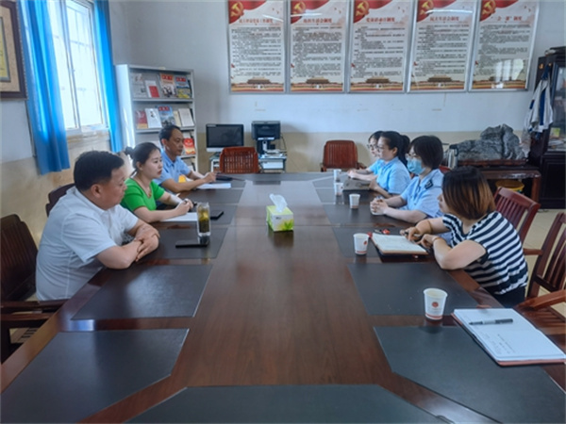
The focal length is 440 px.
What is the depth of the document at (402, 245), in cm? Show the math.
Edges: (373, 243), (424, 248)
Actual span ≈ 26.0 cm
Apparent span = √((424 − 373)² + (248 − 243)²) = 51 px
Distance from the camera = focal length × actual span ÷ apparent span = 440 × 26.0 ÷ 51 = 224.3 cm
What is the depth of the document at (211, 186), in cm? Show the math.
Edges: (197, 187), (231, 186)
Actual span ≈ 30.1 cm
Apparent span = √((231 − 197)² + (187 − 186)²) = 34 px
Distance from the camera = focal length × actual span ÷ apparent span = 440 × 30.1 ÷ 34 = 389.5 cm
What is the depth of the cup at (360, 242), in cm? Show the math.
Edges: (361, 233), (361, 255)
Actual span ≈ 10.7 cm
Apparent span = 255 − 233 = 22 px
Distance from the camera = focal length × actual span ÷ apparent span = 440 × 10.7 ÷ 22 = 214.0 cm
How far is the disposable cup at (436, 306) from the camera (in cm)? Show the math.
Edges: (434, 288), (434, 320)
Actual span ≈ 11.0 cm
Apparent span = 320 − 288 = 32 px
Distance from the camera = focal length × actual span ÷ apparent span = 440 × 11.0 ÷ 32 = 151.2 cm
